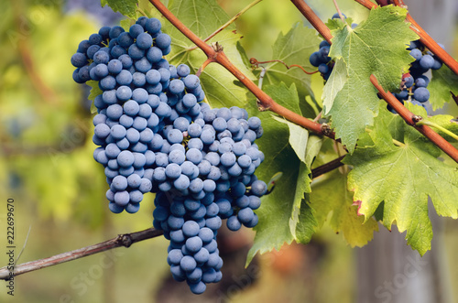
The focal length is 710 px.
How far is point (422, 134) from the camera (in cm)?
55.3
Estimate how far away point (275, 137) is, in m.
0.586
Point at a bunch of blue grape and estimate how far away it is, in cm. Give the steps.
Position in the image: (170, 146)
Opposite edges: (107, 28), (220, 278)
Size in the image = sqrt((220 - 107)^2 + (278 - 28)^2) = 274 px
Real size: about 20.0 cm
Distance = focal length * real size / size in the image = 710 * 20.0 / 274 = 51.8 cm
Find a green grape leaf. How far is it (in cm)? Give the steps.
Position in the image: (287, 186)
Opposite edges: (278, 248), (283, 83)
Size in the image = sqrt((283 - 278)^2 + (248 - 83)^2) = 165 px
Real size: about 13.6 cm
Distance = focal length * real size / size in the image = 710 * 13.6 / 165 = 58.5 cm
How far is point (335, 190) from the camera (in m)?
0.640
